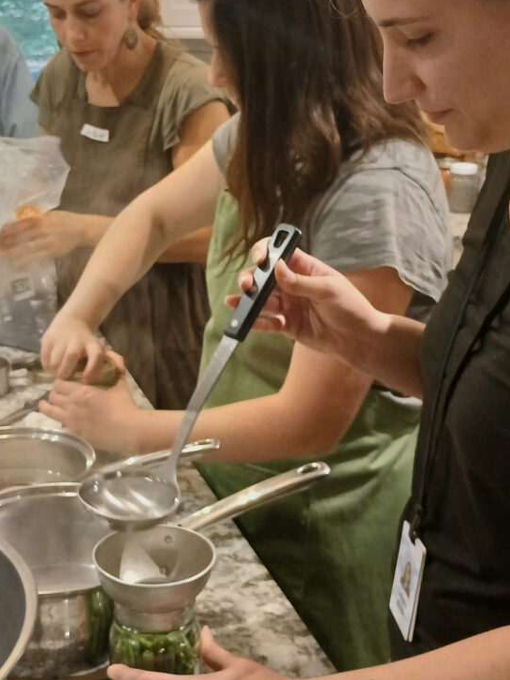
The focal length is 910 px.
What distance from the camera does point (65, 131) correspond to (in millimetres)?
1784

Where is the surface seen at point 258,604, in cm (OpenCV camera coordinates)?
(0, 28, 98)

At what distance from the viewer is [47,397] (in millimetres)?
1440

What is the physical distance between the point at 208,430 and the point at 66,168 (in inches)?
31.9

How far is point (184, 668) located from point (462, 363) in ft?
1.13

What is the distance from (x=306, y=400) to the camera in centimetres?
117

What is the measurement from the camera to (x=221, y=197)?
4.88 feet

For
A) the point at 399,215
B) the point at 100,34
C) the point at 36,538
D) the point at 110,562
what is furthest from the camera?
the point at 100,34

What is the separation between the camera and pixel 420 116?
1.23m

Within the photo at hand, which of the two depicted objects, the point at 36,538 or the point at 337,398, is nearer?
the point at 36,538

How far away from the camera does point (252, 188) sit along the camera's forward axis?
1278mm

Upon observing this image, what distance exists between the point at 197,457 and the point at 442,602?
0.33 metres

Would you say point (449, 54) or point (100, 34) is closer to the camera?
point (449, 54)

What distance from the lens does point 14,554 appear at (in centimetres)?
73

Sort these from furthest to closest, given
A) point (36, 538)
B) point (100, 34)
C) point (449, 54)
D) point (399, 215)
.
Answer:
1. point (100, 34)
2. point (399, 215)
3. point (36, 538)
4. point (449, 54)

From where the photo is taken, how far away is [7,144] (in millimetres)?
1740

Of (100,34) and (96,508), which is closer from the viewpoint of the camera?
(96,508)

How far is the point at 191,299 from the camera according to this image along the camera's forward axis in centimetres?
181

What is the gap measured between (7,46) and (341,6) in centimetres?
80

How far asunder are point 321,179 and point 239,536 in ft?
1.55

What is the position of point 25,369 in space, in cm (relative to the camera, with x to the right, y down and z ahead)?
(-40, 5, 160)

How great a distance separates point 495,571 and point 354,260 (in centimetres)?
49

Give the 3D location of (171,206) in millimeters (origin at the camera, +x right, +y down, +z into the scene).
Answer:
(-141, -226, 1541)
